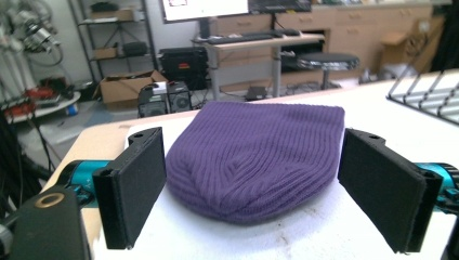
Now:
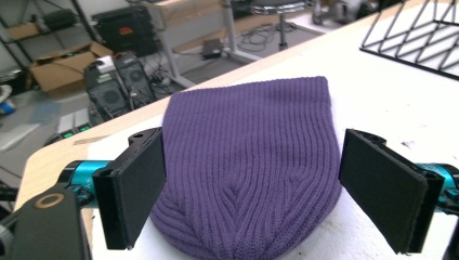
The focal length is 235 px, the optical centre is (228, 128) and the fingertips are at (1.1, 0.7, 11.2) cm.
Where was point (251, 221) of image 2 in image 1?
[242, 184]
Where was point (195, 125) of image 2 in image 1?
[219, 123]
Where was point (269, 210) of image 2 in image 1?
[259, 180]
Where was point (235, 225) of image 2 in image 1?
[228, 184]
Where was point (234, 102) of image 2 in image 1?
[257, 114]
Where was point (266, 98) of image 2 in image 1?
[286, 115]
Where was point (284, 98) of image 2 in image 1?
[301, 117]
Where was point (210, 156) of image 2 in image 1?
[224, 144]
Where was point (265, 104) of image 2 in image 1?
[283, 119]
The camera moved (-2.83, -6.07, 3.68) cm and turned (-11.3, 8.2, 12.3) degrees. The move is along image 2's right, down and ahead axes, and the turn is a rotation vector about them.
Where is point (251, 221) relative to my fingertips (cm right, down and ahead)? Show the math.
Same point in image 1: (242, 184)
Lens distortion: small
Corrected for the turn = (242, 184) rotated by (11.3, -8.2, -12.3) degrees = (215, 136)
Parallax in y = 136 - 221 = -85 px
Pixels from centre = 136 - 128 = 8 px
Depth = (focal length * move down - pixels from centre * move ahead) / parallax = (235 * (-6.07) - 8 * 3.68) / (-85) = (-1426.45 - 29.44) / (-85) = -1455.89 / (-85) = 17.1 cm
Right of the camera = (x - centre x) * depth / focal length = (251 - 228) * 17.1 / 235 = 1.7 cm
Down from the camera = (y - centre y) * depth / focal length = (221 - 128) * 17.1 / 235 = 6.8 cm
From the fingertips = (right, down, depth) - fingertips = (1.7, 6.8, 17.1) - (1.1, 0.7, 11.2) = (0.6, 6.1, 5.9) cm
Between the fingers? no
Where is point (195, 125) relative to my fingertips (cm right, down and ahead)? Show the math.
Same point in image 1: (219, 123)
Lens distortion: small
Corrected for the turn = (219, 123) rotated by (11.3, -8.2, -12.3) degrees = (178, 81)
Parallax in y = 81 - 125 = -44 px
Pixels from centre = 81 - 128 = -47 px
Depth = (focal length * move down - pixels from centre * move ahead) / parallax = (235 * (-6.07) - (-47) * 3.68) / (-44) = (-1426.45 - (-172.96)) / (-44) = -1253.49 / (-44) = 28.5 cm
Right of the camera = (x - centre x) * depth / focal length = (195 - 228) * 28.5 / 235 = -4.0 cm
Down from the camera = (y - centre y) * depth / focal length = (125 - 128) * 28.5 / 235 = -0.4 cm
From the fingertips = (right, down, depth) - fingertips = (-4.0, -0.4, 28.5) - (1.1, 0.7, 11.2) = (-5.1, -1.1, 17.3) cm
Between the fingers? no
